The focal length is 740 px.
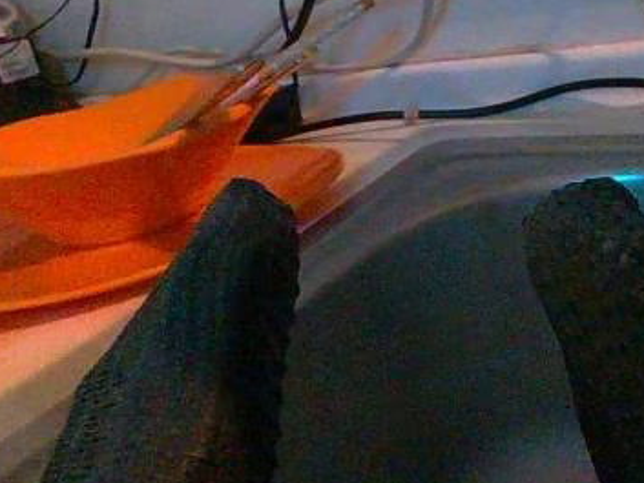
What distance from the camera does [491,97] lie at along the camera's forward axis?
0.439 metres

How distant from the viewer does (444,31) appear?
451mm

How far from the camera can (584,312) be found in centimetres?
8.4

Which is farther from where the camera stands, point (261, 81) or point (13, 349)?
point (261, 81)

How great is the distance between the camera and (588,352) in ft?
0.273

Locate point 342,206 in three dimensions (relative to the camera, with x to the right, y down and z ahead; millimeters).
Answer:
(10, -18, 362)

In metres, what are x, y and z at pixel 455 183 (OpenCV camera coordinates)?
(0.066, -0.029, 0.361)

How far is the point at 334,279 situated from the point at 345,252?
0.80 inches

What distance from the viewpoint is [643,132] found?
359mm

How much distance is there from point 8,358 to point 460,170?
22.1cm

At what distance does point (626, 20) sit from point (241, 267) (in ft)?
1.215

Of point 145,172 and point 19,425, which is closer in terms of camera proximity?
point 19,425

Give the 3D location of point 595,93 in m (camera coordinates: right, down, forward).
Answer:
(0.154, -0.083, 0.400)

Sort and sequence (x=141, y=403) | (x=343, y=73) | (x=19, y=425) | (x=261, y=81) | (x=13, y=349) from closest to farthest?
1. (x=141, y=403)
2. (x=19, y=425)
3. (x=13, y=349)
4. (x=261, y=81)
5. (x=343, y=73)

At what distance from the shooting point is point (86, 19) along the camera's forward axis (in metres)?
0.634

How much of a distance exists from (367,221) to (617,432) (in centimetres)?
26.9

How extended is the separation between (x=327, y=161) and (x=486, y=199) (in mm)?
87

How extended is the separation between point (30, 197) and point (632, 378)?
0.298 meters

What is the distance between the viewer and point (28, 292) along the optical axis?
32.8 cm

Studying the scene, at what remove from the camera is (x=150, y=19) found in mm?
586

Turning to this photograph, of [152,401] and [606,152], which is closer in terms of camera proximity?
[152,401]

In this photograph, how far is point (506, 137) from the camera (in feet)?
1.283

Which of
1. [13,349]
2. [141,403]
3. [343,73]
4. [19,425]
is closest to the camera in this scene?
[141,403]
